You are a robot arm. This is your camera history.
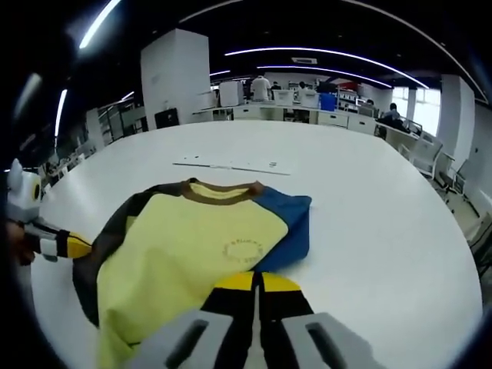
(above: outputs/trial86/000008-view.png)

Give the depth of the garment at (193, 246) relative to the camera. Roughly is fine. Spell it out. One hundred thirty millimetres
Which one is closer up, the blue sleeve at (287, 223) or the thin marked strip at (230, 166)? The blue sleeve
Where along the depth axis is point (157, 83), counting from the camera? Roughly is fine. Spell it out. Two thousand forty-nine millimetres
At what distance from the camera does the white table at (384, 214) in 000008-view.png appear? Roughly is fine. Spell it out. One hundred eighty-eight millimetres
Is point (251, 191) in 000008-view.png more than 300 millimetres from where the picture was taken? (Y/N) N
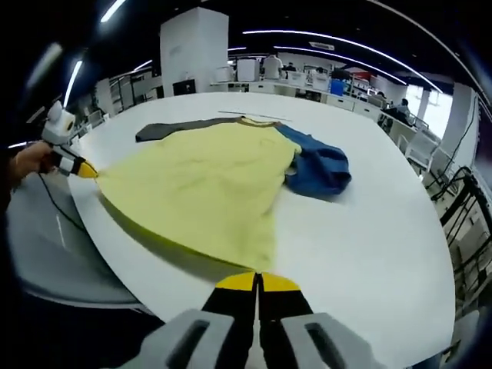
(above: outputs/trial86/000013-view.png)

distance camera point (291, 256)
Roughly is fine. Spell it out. One hundred sixty-two millimetres
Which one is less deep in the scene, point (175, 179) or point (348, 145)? Point (175, 179)
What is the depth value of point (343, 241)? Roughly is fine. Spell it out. One hundred seventy-three millimetres
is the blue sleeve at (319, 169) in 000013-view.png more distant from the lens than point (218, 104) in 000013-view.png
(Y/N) N
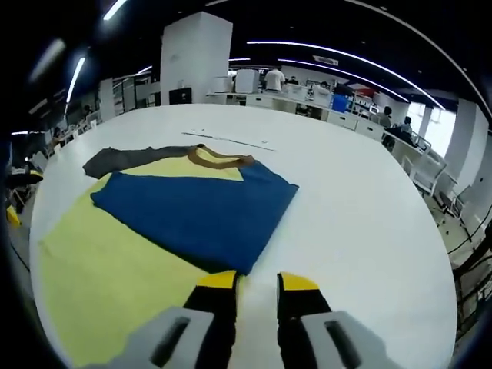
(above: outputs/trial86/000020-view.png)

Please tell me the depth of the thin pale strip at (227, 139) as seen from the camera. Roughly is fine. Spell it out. Three hundred eighty-seven millimetres
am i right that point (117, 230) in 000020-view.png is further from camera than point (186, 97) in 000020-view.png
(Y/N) N
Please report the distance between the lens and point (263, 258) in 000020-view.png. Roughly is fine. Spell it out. One hundred forty-seven millimetres
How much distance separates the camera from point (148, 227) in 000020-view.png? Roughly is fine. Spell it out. One hundred fifty-five millimetres
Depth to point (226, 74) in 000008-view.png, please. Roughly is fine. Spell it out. Four thousand six hundred five millimetres
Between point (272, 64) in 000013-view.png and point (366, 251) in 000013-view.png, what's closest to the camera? Point (366, 251) in 000013-view.png
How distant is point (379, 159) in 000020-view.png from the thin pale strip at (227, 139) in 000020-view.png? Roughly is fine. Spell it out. Five hundred four millimetres
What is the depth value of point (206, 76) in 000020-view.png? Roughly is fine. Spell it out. Two thousand one hundred ninety-six millimetres
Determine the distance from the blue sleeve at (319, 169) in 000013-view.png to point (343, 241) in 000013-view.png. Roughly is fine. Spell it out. One hundred twenty-eight millimetres
